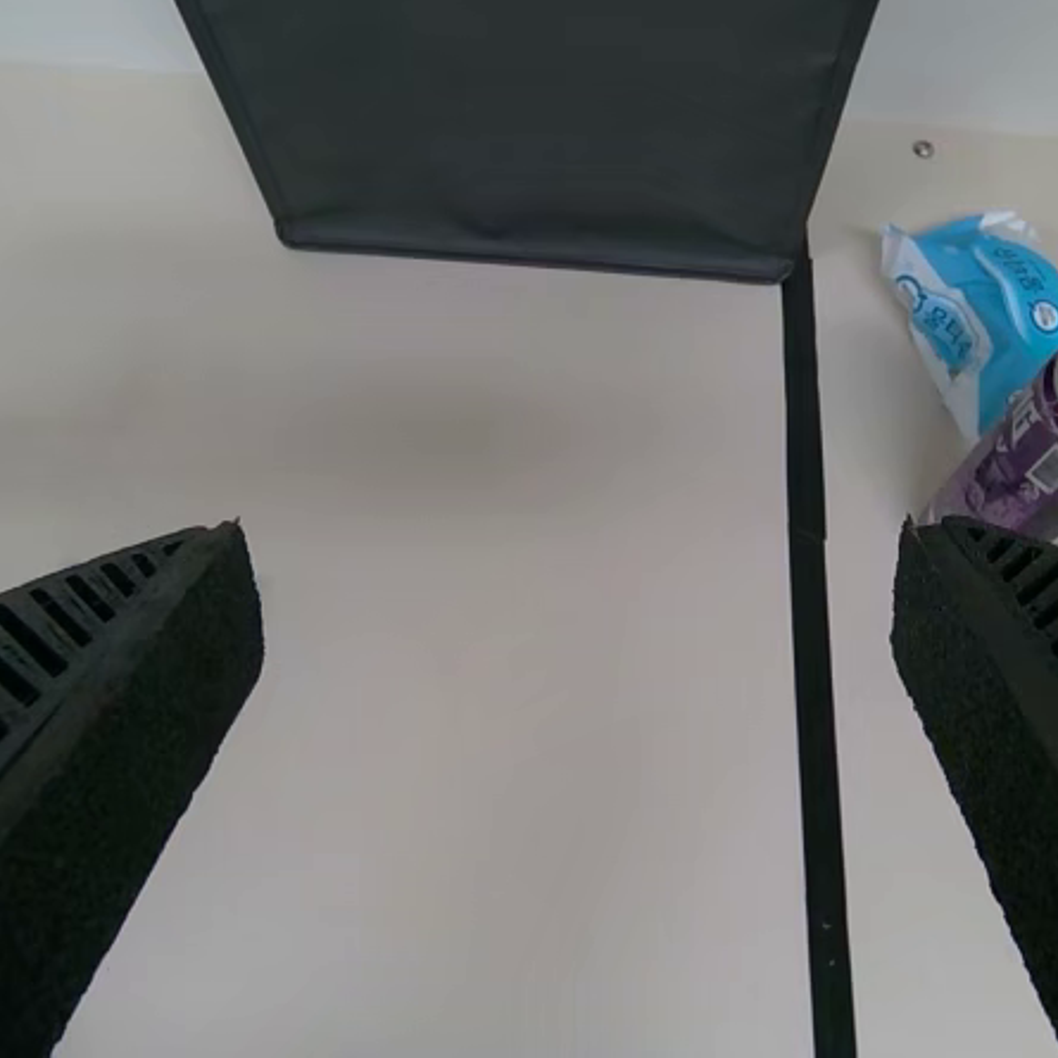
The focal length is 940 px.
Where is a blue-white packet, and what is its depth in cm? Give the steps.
Position in the image: (992, 310)
Edge pixels: (916, 340), (1054, 271)
Span in the image = sqrt((1054 - 916)^2 + (340 - 271)^2) = 154 px
Physical span ≈ 7.8 cm
Distance = focal length * physical span / span in the image = 940 * 7.8 / 154 = 47.6 cm
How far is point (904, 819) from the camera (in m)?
0.416
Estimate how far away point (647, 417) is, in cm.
49.0
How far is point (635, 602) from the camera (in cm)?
44.8
